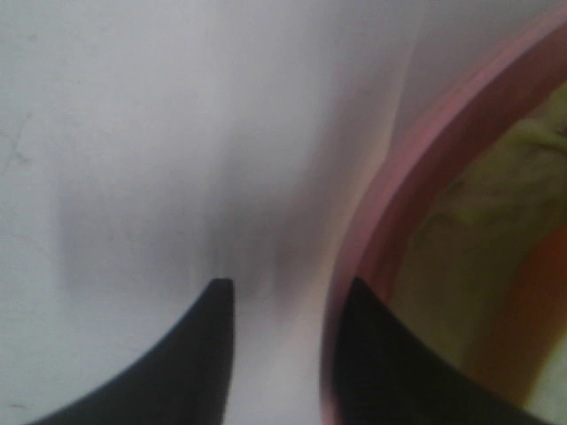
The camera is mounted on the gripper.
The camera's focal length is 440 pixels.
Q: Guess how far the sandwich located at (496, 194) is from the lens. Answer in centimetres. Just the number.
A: 12.2
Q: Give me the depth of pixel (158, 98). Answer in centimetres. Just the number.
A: 11.6
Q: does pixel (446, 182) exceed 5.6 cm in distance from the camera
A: Yes
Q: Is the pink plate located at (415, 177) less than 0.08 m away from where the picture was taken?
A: No
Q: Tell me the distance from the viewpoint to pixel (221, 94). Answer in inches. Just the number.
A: 4.6
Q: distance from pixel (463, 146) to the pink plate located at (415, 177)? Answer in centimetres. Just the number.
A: 1.5
